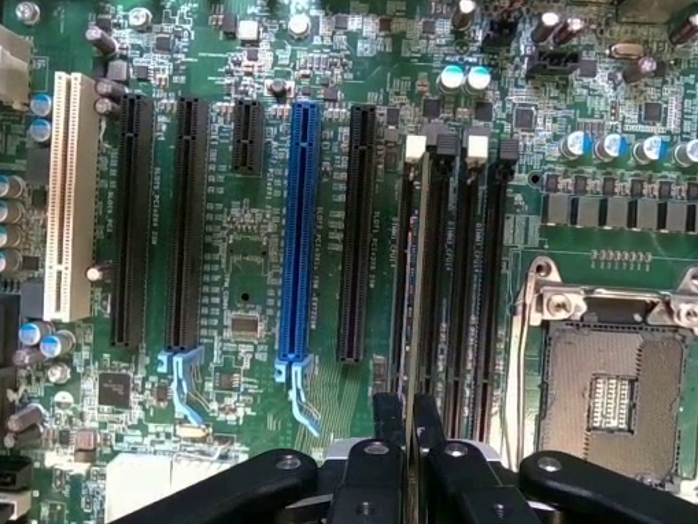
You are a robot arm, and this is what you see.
Input: Range to the spot at pixel [159, 432]?
Output: roughly 8.0 in
Input: Range to the spot at pixel [417, 106]?
Output: roughly 7.6 in
Input: Range to the spot at pixel [549, 173]?
Output: roughly 7.5 in
Input: Range to the spot at pixel [497, 107]?
Output: roughly 7.6 in
Input: Range to the spot at pixel [464, 237]?
Output: roughly 7.5 in
Input: Range to the spot at pixel [318, 391]?
Output: roughly 7.8 in
